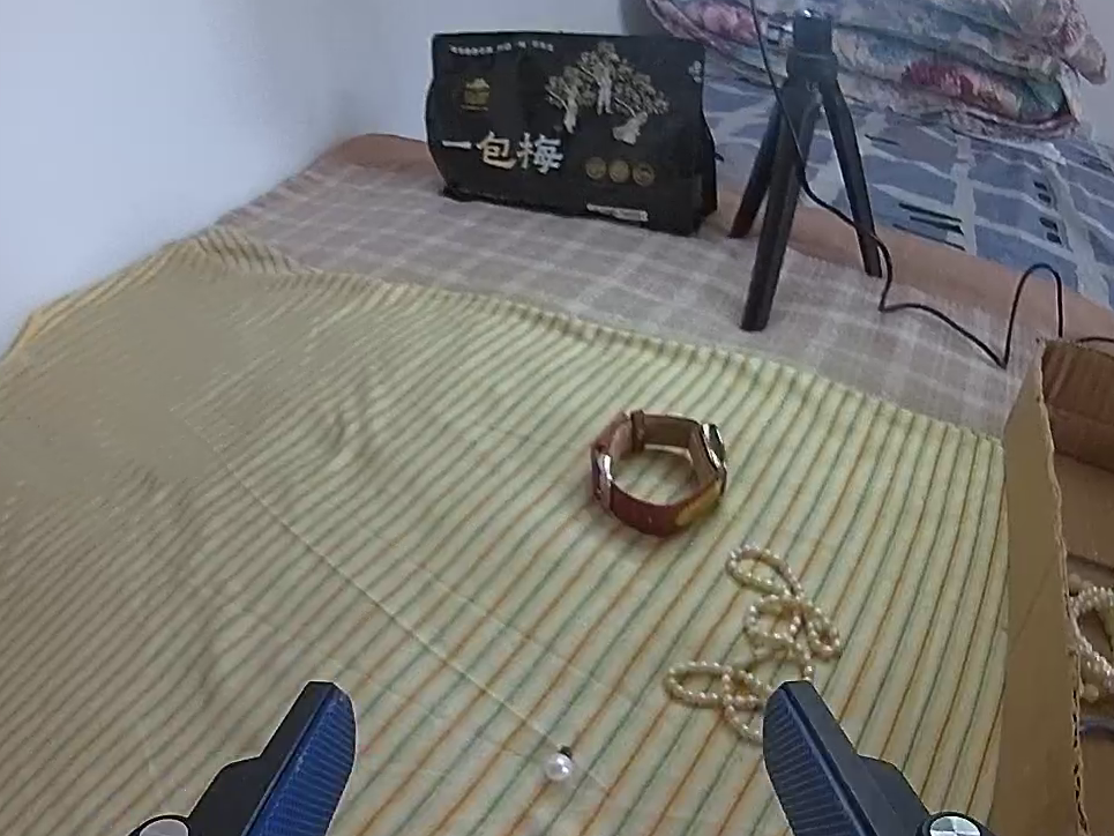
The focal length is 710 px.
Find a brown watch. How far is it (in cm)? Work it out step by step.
Pixel: (634, 428)
Edge pixels: (591, 466), (726, 484)
Size in the image = √((726 - 591)² + (484 - 466)²) = 136 px
True size ≈ 5.5 cm
Depth = focal length · true size / size in the image = 710 · 5.5 / 136 = 28.7 cm
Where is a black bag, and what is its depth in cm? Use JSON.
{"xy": [589, 126], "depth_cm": 47.2}
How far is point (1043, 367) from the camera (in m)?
0.29
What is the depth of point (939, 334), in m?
0.39
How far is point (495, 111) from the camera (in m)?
0.50
